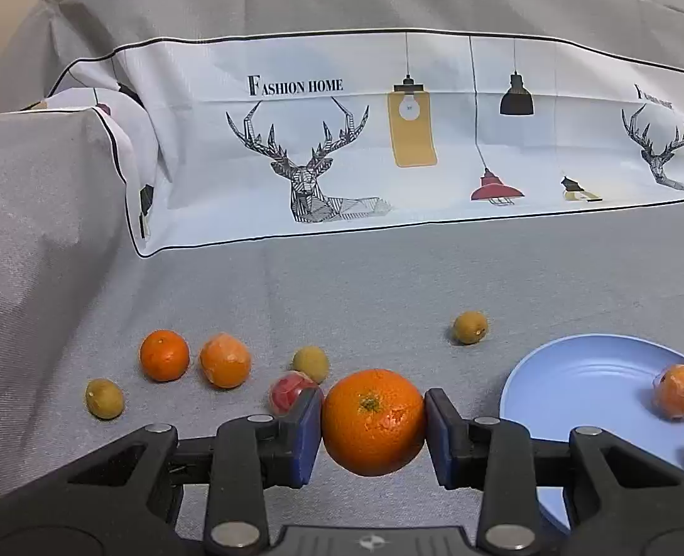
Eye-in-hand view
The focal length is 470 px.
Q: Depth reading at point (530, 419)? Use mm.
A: 277 millimeters
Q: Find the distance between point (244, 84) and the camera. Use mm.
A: 571 millimeters
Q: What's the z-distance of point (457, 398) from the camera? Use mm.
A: 308 millimeters
